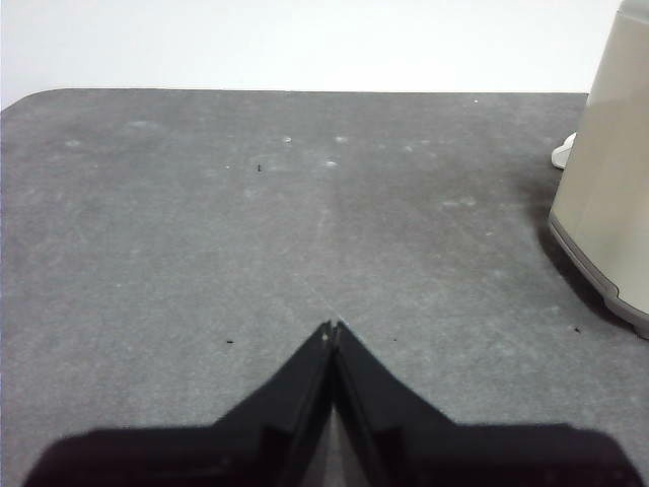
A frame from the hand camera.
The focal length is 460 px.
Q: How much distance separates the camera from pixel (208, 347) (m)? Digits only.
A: 0.273
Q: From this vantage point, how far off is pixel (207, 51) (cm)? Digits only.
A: 67.1
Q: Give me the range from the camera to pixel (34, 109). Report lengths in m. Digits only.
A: 0.610
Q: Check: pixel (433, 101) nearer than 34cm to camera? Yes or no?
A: No.
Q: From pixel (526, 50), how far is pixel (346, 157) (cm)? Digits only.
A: 40.3
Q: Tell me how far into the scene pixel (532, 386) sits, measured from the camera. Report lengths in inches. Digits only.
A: 10.2
